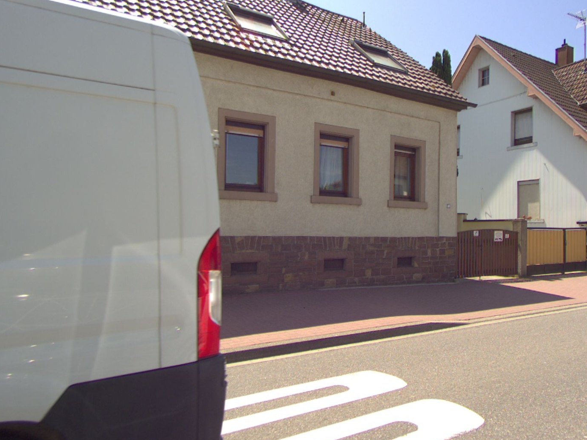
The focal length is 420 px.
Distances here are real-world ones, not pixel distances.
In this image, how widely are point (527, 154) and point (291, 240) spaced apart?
58.6ft

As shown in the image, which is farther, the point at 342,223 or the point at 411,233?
the point at 411,233

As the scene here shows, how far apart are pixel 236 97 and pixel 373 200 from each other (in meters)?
8.22

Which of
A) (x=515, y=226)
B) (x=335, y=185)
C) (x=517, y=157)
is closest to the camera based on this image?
(x=335, y=185)

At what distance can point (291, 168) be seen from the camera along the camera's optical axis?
7.40 feet

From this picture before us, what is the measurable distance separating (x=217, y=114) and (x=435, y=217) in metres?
9.94

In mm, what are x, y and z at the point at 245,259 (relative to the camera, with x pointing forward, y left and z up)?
(2067, 233, -185)

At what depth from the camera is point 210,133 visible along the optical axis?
206 cm

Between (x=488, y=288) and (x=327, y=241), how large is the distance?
13.0 ft

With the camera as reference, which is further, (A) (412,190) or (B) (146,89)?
(A) (412,190)

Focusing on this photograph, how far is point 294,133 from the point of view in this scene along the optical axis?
7.33 feet

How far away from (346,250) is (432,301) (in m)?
2.31

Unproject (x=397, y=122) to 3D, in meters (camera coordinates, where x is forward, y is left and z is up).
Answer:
(10.44, -2.60, 2.33)

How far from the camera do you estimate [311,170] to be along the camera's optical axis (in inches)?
361

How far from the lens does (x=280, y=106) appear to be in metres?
2.27

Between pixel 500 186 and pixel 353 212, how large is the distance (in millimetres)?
11372

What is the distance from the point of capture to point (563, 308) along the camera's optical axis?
25.6ft

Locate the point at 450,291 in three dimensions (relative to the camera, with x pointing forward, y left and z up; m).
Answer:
(9.13, -3.45, -1.50)

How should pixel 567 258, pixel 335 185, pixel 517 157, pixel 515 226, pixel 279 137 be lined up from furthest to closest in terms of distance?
pixel 517 157
pixel 567 258
pixel 515 226
pixel 335 185
pixel 279 137

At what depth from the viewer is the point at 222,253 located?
79.9 inches

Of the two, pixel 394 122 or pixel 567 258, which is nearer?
pixel 394 122

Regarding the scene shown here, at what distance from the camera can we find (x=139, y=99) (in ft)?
6.25

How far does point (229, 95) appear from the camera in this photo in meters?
2.13
